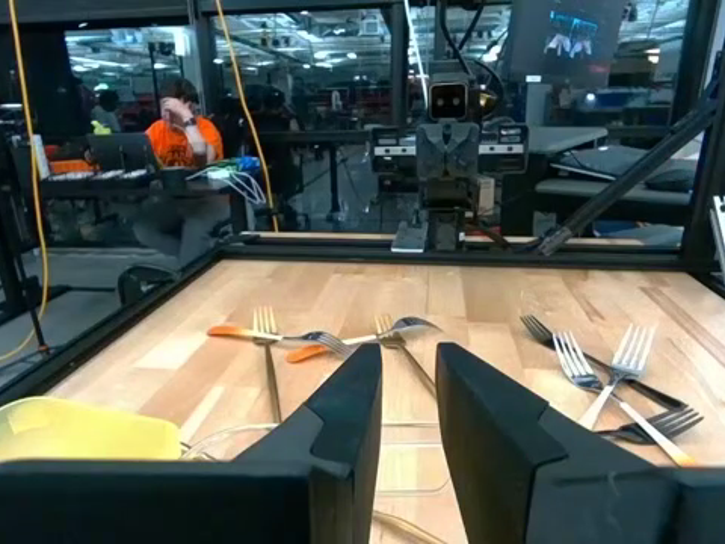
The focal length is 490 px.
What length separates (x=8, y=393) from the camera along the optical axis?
410 millimetres

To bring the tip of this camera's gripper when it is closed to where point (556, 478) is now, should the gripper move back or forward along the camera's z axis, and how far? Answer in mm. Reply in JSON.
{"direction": "back", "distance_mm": 55}

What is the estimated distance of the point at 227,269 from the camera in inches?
29.77

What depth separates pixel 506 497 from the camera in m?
0.066

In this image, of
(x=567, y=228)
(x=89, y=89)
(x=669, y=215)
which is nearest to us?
(x=567, y=228)

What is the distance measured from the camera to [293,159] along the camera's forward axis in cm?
340.1

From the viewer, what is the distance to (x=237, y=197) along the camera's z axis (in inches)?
98.56

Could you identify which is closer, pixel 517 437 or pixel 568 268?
pixel 517 437

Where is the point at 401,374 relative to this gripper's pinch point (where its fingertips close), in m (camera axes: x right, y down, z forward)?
(0.026, 0.075, 0.349)

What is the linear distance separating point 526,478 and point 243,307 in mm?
577

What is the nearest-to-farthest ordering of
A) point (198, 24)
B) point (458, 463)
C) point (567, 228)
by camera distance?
point (458, 463) < point (567, 228) < point (198, 24)

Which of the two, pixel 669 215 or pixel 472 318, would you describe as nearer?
pixel 472 318

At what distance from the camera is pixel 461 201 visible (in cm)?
71.5

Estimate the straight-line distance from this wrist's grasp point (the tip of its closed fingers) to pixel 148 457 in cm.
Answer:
23.5

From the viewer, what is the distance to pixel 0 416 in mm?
293

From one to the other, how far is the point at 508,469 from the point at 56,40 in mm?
4530

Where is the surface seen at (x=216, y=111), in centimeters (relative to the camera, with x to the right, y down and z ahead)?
(-97.9, -108.0, 328.3)

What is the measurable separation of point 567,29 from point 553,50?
0.060m

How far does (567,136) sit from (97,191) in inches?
79.48

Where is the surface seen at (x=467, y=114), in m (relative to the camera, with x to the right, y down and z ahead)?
(0.122, -0.183, 0.570)

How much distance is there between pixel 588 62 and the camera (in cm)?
118.8

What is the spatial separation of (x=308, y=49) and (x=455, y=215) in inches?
122.33

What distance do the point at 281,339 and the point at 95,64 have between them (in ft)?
13.167

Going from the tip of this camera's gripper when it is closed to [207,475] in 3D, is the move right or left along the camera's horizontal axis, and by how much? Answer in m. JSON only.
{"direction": "left", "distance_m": 0.021}

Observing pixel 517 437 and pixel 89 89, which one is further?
pixel 89 89

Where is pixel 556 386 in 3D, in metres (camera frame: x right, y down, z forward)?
(0.172, 0.101, 0.431)

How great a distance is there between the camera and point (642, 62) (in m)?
3.574
